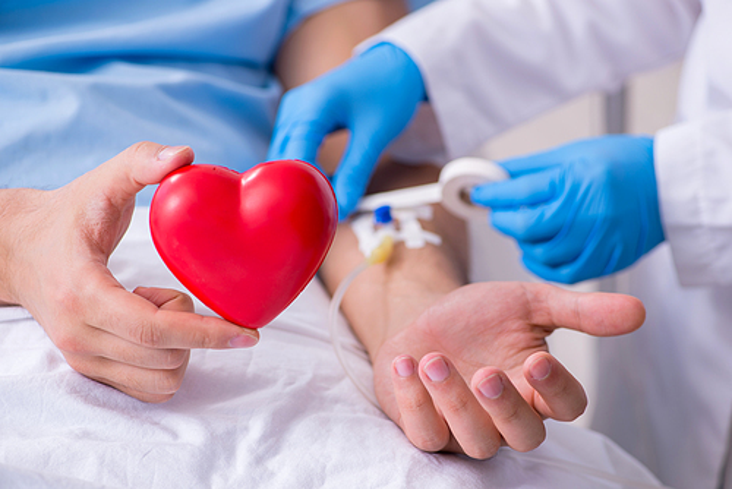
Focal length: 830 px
Q1. How far is the red heart shape @ (245, 234) from the white medical tape @ (444, 189)? In inches, please.
A1. About 8.3 inches, straight-line.

Q2. When you look at this photo, can you tell me which of the two, the red heart shape or the blue nitrile glove @ (579, 207), is positioned farther away from the camera that took it?
A2. My answer is the blue nitrile glove.

Q3. Give your best guess for how wide the red heart shape is. In inches, please.
A3. About 3.4 inches.

Q4. What does the blue nitrile glove @ (579, 207) measure across? In inches, please.
A4. Probably around 3.7 inches.

Q5. What's the depth of the white medical tape @ (444, 189) in this frame? In inches, please.
A5. Somewhere near 22.3 inches.

Q6. Work out how long the white medical tape @ (444, 189) is. In inches, please.
A6. Approximately 4.2 inches.

